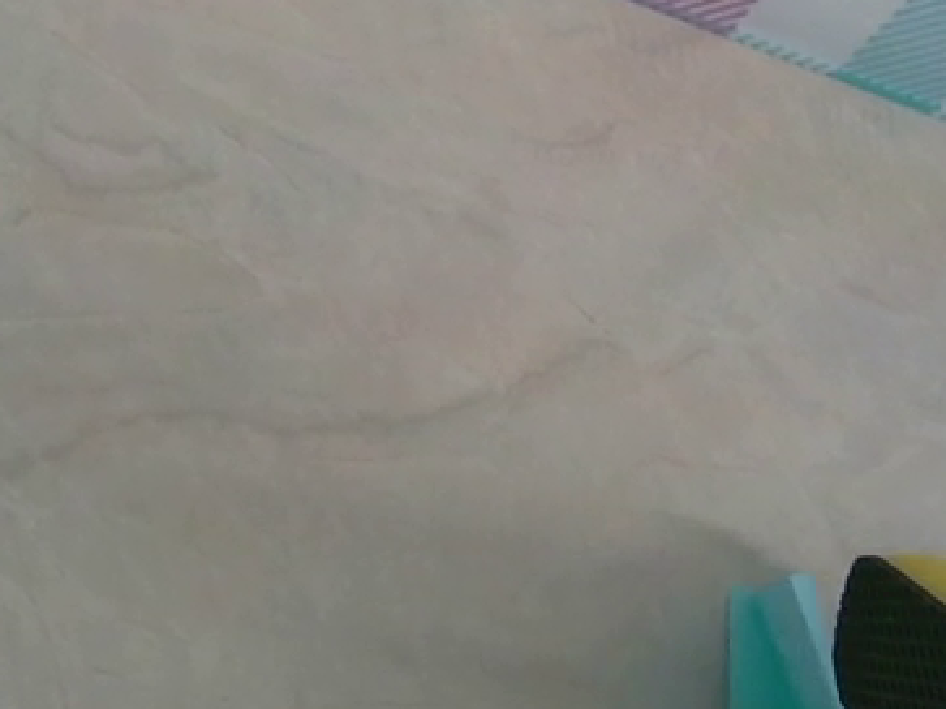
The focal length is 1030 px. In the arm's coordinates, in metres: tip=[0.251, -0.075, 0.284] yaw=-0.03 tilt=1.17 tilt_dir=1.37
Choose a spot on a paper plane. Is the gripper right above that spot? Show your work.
Paper plane: at (777, 679)
Going straight down, the gripper lands: below the picture
Gap right in the picture ≈ 0.260 m
Gap up in the picture ≈ 0.078 m
Picture right, in the arm's axes = (cos(yaw), sin(yaw)) = (cos(-0.03), sin(-0.03)) = (1.000, -0.030)
Picture up, in the arm's axes = (-sin(yaw), cos(yaw)) = (0.030, 1.000)
Move = gap right × picture right + gap up × picture up = 0.260 × (1.000, -0.030) + 0.078 × (0.030, 1.000) = (0.262, 0.070) m
New position = tip + move = (0.251, -0.075) + (0.262, 0.070) = (0.513, -0.005) m
Distance to move = √(0.262² + 0.070²) = 0.271 m
Lined up (within 0.02 m)? 0.271 ≥ 0.02, so no
